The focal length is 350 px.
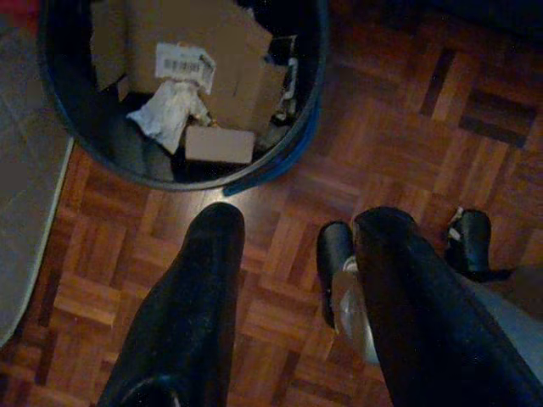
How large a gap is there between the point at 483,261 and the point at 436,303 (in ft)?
2.083

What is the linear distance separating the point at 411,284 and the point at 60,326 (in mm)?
825

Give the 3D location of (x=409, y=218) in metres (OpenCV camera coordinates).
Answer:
(0.036, 0.003, 0.092)

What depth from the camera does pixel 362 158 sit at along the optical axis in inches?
25.24

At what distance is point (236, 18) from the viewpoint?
0.398 metres

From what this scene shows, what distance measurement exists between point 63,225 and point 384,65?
0.696m

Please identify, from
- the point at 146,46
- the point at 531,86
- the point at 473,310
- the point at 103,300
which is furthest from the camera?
the point at 103,300

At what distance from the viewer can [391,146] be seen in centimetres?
63.6

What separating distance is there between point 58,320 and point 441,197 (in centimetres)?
80.3

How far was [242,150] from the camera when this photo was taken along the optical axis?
0.452 metres

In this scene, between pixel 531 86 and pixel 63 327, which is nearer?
pixel 531 86

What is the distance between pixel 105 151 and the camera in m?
0.435

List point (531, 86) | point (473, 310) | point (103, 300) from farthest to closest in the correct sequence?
point (103, 300) → point (531, 86) → point (473, 310)

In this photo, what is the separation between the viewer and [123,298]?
2.279 feet

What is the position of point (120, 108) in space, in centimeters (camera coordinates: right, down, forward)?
(-21.7, -13.7, 47.9)

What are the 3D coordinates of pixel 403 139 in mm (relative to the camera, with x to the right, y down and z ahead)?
(237, -123, 634)

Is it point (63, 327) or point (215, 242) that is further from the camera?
point (63, 327)

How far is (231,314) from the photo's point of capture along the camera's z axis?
2.82 inches

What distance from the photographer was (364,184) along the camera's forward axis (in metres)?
0.647

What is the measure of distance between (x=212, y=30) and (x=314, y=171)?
1.039 ft

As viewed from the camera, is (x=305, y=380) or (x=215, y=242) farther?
(x=305, y=380)

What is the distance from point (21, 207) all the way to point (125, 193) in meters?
0.170

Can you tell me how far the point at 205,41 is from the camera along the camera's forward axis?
42.3 centimetres
